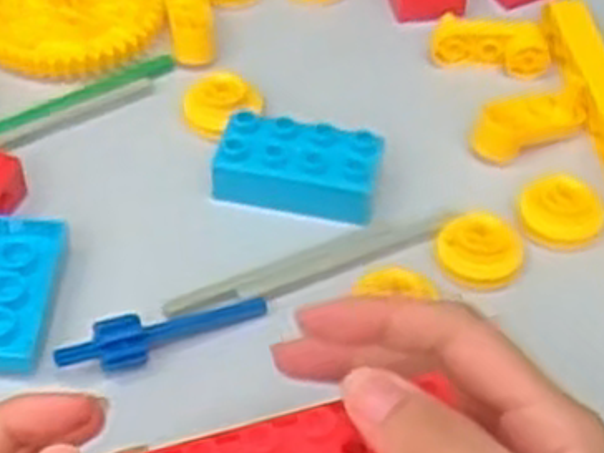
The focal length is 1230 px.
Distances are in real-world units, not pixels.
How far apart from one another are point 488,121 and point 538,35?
57 mm

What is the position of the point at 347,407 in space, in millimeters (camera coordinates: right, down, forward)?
(12, 47, 321)

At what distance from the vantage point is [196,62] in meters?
0.54

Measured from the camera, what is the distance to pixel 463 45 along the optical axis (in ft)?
1.76

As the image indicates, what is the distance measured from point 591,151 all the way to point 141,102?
0.19 meters

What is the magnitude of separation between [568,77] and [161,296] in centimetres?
19.9

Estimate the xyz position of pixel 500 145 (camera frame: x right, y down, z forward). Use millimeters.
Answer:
(80, -33, 498)

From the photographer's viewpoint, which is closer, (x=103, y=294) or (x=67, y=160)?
(x=103, y=294)

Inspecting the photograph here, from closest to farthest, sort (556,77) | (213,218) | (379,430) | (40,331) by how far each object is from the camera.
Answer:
(379,430) < (40,331) < (213,218) < (556,77)

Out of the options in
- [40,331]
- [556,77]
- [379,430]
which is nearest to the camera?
[379,430]

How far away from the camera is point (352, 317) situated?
0.34 m

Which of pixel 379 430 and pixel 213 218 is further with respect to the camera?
pixel 213 218

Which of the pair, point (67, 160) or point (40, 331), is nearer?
point (40, 331)

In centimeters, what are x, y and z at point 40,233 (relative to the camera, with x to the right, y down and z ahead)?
(-9.6, 0.3, 45.7)

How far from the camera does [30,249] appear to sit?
45.2cm

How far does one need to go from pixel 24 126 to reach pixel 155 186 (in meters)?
0.06

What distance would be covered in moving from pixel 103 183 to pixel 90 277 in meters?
0.05

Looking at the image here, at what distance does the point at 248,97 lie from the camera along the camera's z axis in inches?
19.98

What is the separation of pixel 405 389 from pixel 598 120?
0.22 m

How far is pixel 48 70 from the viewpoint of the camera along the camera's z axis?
0.53m

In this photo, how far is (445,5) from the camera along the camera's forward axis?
0.56m

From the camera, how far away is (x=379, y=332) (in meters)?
0.34

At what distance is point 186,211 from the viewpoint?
48.1 centimetres
